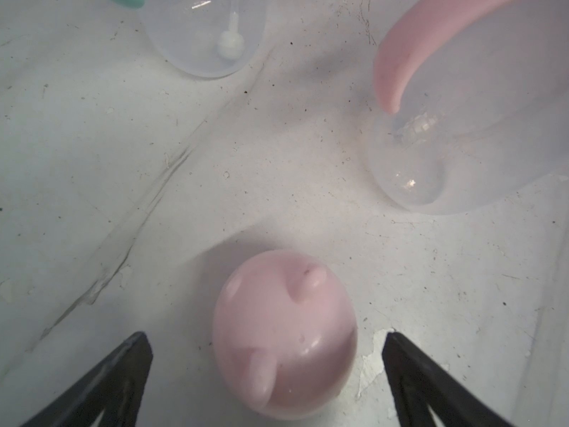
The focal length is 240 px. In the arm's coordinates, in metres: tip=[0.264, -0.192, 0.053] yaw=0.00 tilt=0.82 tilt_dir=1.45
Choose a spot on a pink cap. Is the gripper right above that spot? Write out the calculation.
Pink cap: pixel (283, 332)
Going straight down, the gripper lands at: (271, 346)
Gap right in the image ≈ 0.002 m
Gap up in the image ≈ 0.006 m
Image right, in the arm's axes = (cos(yaw), sin(yaw)) = (cos(0.00), sin(0.00)) = (1.000, 0.000)
Image up, in the arm's axes = (-sin(yaw), cos(yaw)) = (0.000, 1.000)
Move = gap right · image right + gap up · image up = 0.002 · (1.000, 0.000) + 0.006 · (0.000, 1.000) = (0.002, 0.006) m
New position = tip + move = (0.264, -0.192) + (0.002, 0.006) = (0.266, -0.186) m
Length of the move = √(0.002² + 0.006²) = 0.006 m
Lined up (within 0.02 m)? 0.006 < 0.02, so yes
